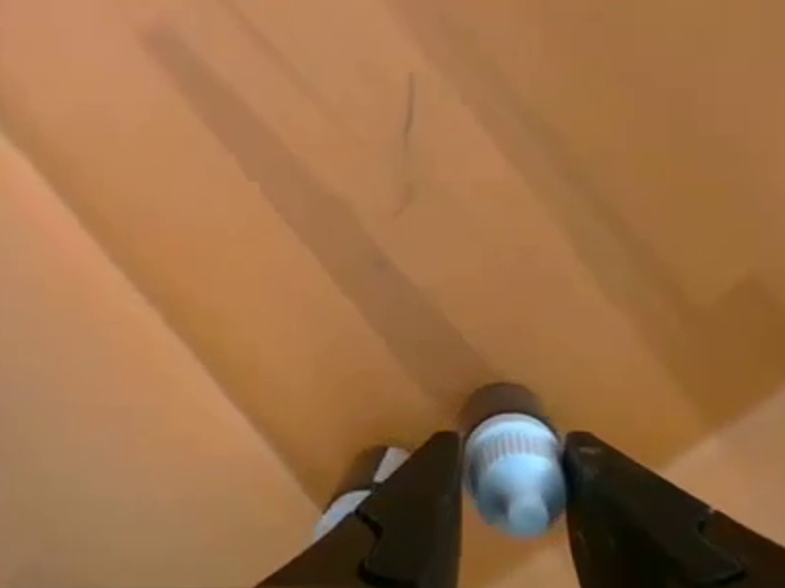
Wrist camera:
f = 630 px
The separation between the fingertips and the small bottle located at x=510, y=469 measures 0.5 in.
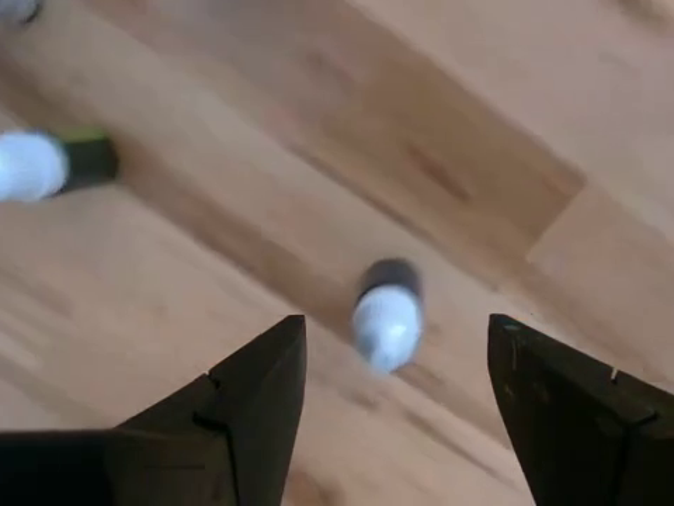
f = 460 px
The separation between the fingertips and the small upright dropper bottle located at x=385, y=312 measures 0.2 in.
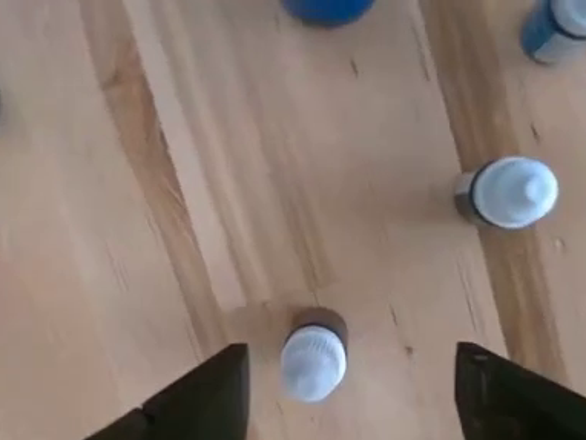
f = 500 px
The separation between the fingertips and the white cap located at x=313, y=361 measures 0.9 in.
